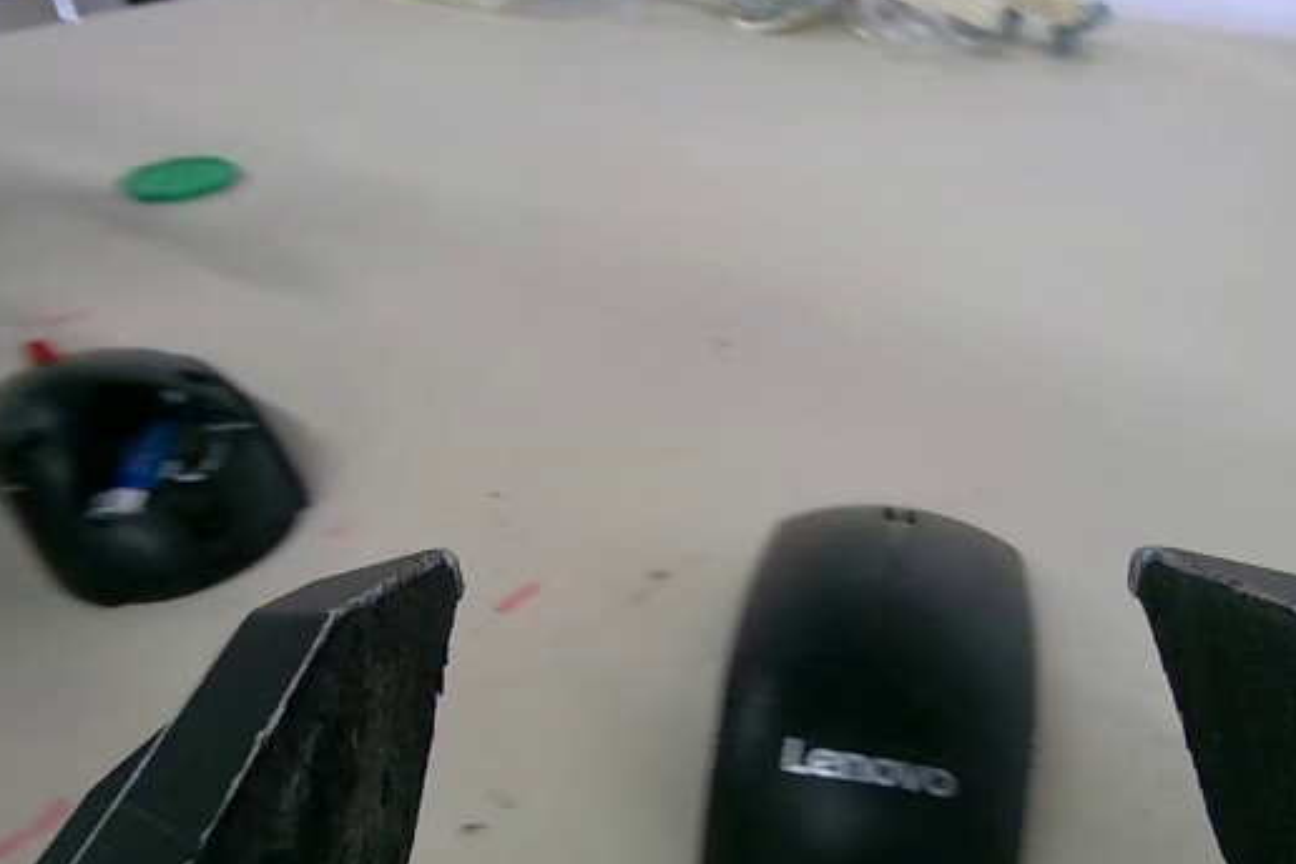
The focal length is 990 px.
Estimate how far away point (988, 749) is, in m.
0.166
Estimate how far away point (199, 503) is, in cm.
23.1
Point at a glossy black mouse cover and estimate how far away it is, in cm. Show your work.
Location: (870, 772)
Opposite edges: (722, 734), (1026, 771)
Apparent size = sqrt((1026 - 722)^2 + (771 - 734)^2) = 306 px
True size: about 5.2 cm
Distance = focal length * true size / apparent size = 990 * 5.2 / 306 = 16.8 cm
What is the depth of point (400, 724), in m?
0.086
